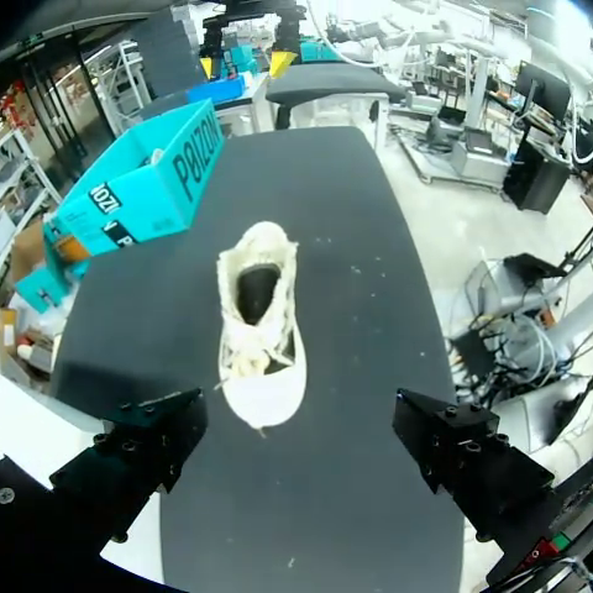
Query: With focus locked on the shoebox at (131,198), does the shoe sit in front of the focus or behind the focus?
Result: in front of the focus
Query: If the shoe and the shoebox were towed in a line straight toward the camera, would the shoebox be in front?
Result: no
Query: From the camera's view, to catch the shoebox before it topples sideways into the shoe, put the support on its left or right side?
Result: right
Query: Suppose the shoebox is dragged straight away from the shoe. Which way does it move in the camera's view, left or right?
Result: left
